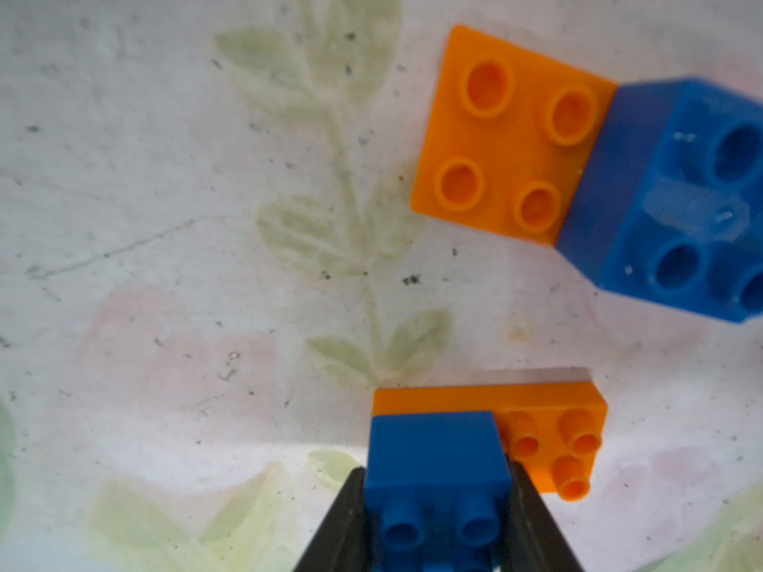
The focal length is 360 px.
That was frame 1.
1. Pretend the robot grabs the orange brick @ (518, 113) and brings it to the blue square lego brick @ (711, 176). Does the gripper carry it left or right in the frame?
Right
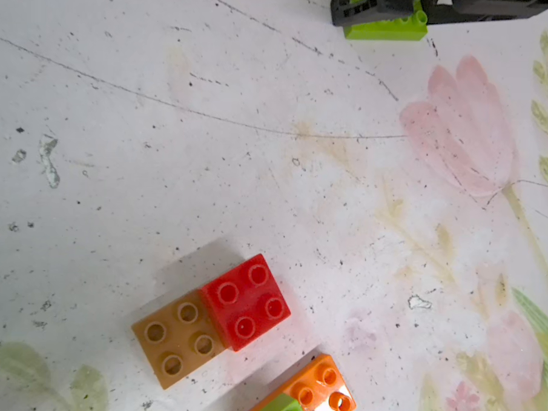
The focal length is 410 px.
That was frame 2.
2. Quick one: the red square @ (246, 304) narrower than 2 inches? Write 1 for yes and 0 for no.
1
